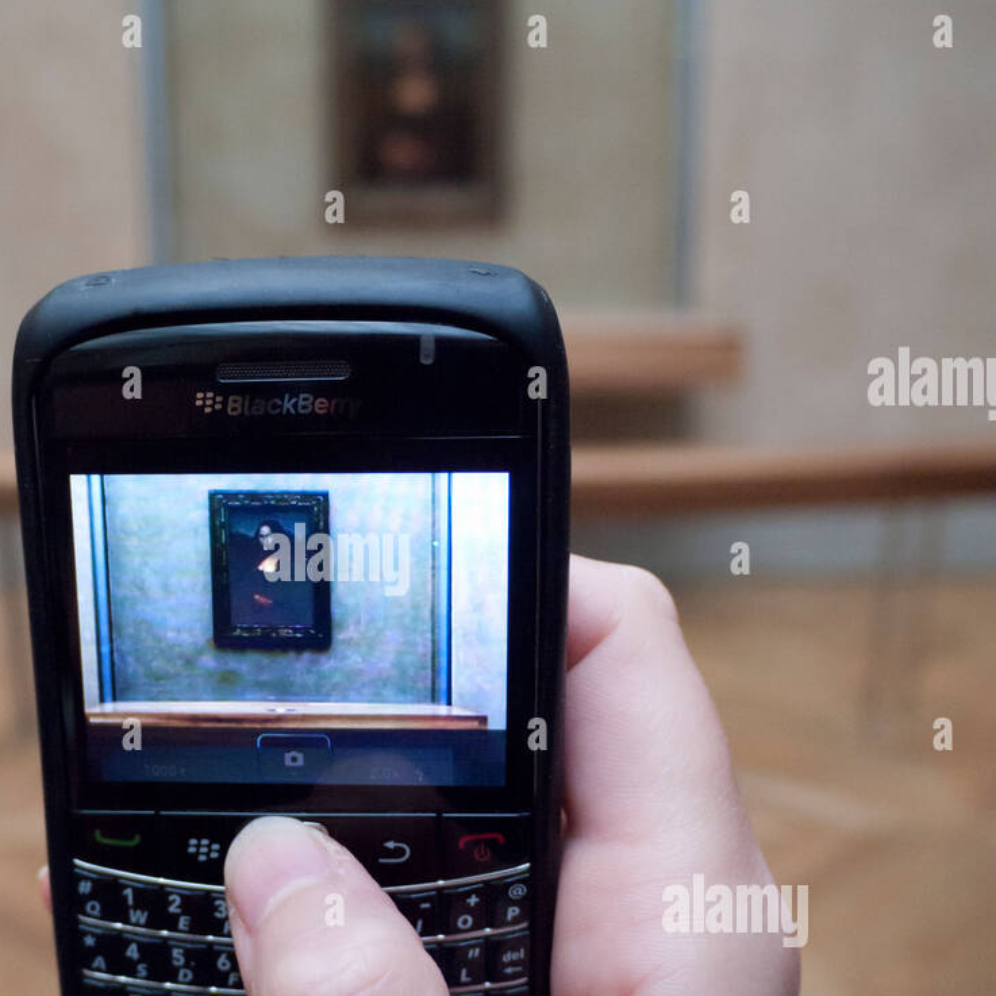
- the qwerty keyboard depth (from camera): 0.20 meters
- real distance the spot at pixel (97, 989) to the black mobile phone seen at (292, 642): 0.06 meters
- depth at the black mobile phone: 0.19 meters
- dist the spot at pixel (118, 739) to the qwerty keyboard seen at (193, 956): 0.03 meters
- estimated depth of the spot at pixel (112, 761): 0.20 meters
